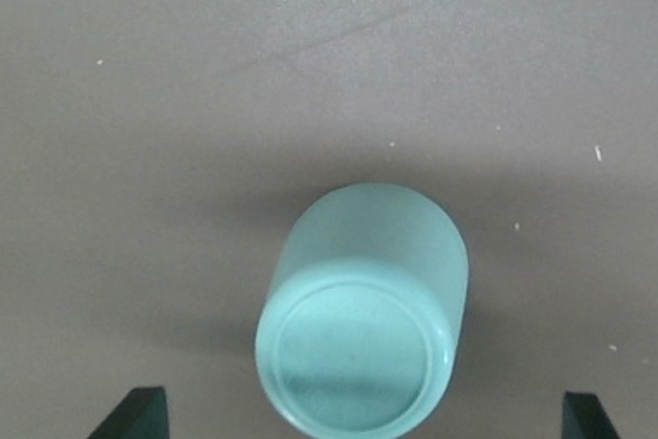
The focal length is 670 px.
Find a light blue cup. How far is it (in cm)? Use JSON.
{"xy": [360, 327], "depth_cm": 18.5}
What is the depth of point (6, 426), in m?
0.28
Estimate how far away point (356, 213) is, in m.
0.23
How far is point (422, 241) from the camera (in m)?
0.22
